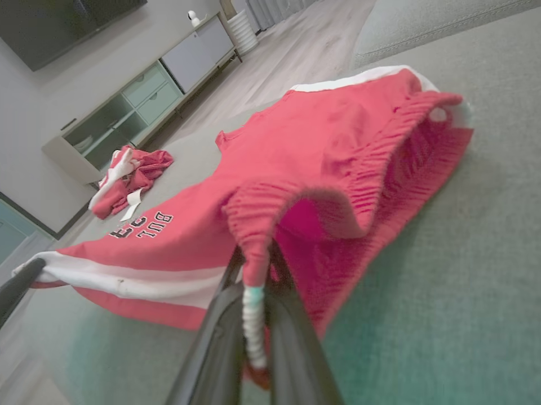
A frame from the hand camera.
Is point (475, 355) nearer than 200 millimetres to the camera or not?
yes
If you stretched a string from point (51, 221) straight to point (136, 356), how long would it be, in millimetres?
2196 millimetres
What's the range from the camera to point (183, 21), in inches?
108.8 inches
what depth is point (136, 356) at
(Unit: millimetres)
209 millimetres
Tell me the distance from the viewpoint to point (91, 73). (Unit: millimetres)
2104 millimetres
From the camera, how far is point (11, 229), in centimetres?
220.7 centimetres
